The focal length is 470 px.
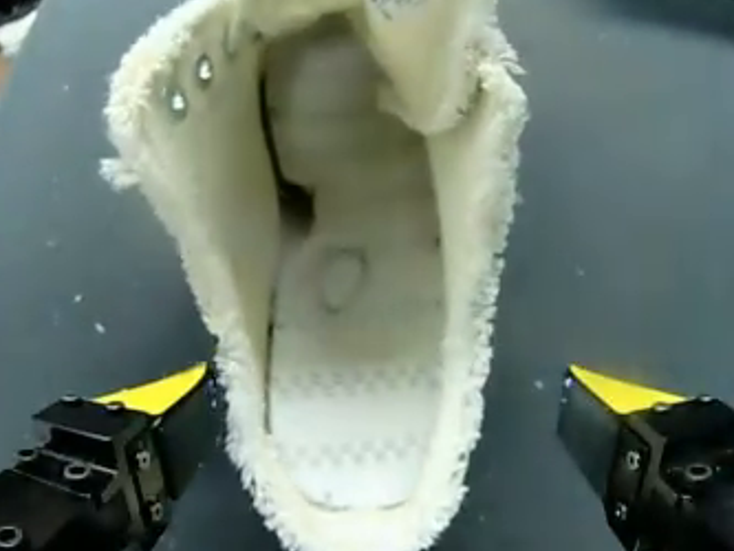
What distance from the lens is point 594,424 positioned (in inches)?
3.52

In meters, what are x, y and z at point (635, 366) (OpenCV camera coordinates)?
(0.112, 0.042, 0.171)

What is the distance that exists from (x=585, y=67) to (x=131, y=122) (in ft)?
0.807

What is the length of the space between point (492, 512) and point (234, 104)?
16.6 centimetres

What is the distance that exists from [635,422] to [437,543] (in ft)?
0.333

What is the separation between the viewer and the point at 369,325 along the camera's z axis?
0.165m

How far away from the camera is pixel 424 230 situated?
177 mm

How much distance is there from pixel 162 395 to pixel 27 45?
293mm

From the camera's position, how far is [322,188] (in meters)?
0.183

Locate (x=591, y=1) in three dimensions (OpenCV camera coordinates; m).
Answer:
(0.158, -0.189, 0.259)

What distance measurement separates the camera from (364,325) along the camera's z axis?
0.165m

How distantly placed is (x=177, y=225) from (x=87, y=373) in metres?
0.100

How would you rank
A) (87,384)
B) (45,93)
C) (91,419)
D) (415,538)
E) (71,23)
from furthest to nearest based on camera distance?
(71,23) → (45,93) → (87,384) → (415,538) → (91,419)

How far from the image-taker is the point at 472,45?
9.5cm

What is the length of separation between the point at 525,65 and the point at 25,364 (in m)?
0.293

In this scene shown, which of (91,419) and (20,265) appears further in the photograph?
(20,265)

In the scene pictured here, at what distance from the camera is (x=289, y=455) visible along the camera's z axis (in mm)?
149

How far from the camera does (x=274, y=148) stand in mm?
175

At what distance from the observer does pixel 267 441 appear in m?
0.122

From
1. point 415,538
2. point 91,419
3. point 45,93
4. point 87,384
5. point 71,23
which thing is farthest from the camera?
point 71,23

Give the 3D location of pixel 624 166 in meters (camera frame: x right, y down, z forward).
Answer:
(0.132, -0.053, 0.208)

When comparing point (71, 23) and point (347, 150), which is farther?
point (71, 23)

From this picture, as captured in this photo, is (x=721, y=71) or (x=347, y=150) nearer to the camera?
(x=347, y=150)
